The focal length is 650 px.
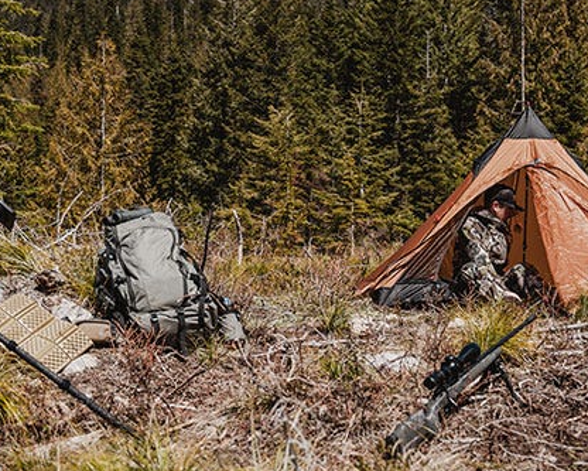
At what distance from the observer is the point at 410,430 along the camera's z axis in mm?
3403

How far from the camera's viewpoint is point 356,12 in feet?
127

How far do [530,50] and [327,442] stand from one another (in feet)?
88.2

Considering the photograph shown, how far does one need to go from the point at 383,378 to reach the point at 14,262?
13.1 ft

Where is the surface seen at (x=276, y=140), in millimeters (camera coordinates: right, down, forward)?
(-606, -3121, 21763)

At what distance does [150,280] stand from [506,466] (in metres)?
2.85

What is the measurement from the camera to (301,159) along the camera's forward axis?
81.4ft

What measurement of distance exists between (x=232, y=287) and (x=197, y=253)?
4.44 feet

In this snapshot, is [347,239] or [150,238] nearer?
[150,238]

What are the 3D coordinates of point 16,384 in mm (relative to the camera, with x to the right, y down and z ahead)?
(-1733, 926, 3944)

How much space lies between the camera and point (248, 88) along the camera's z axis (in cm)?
3184

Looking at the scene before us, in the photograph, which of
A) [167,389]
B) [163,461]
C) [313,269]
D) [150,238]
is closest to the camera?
[163,461]

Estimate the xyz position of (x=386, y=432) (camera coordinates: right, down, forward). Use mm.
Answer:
(533, 1138, 3750)

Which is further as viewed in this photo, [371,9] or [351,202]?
[371,9]

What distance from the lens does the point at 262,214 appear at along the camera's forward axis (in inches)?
906

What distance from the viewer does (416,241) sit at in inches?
298

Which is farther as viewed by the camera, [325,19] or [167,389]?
[325,19]

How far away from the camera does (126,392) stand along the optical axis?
4.21 m

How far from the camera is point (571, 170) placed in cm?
767

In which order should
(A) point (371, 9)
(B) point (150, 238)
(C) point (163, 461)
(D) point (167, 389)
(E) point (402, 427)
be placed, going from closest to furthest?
(C) point (163, 461), (E) point (402, 427), (D) point (167, 389), (B) point (150, 238), (A) point (371, 9)

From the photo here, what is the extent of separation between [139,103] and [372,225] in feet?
77.9

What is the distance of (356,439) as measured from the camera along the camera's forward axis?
3660 mm

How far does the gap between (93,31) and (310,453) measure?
5863 centimetres
